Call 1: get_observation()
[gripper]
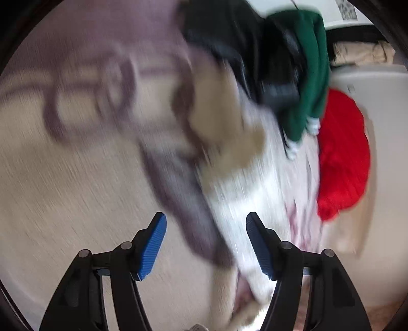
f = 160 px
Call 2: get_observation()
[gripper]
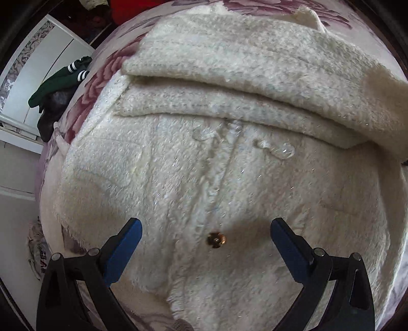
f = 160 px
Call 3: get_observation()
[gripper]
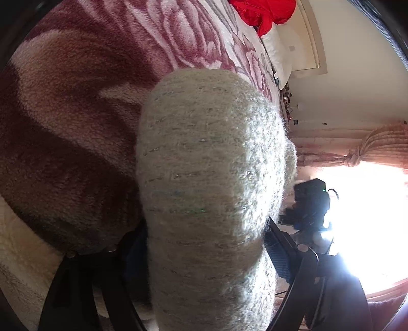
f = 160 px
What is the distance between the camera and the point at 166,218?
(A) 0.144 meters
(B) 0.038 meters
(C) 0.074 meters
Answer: C
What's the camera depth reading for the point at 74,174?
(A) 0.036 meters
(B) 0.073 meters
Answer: B
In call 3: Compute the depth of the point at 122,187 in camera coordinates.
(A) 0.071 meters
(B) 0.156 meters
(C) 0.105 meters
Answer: C
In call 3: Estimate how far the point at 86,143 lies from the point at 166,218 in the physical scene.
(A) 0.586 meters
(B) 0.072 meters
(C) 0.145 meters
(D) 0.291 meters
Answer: B
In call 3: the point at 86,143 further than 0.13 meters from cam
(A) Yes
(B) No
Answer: B
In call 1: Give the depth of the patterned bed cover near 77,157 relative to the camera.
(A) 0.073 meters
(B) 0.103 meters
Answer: B
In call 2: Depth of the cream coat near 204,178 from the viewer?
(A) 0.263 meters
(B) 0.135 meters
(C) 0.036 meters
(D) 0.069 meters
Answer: B
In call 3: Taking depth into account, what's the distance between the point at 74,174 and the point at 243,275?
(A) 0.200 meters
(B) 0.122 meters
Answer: B
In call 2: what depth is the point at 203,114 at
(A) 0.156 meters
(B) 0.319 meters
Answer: A
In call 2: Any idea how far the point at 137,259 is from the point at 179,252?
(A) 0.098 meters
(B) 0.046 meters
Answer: B
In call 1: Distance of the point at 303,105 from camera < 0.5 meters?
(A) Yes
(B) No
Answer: A
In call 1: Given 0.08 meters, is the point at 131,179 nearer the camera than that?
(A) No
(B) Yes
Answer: A
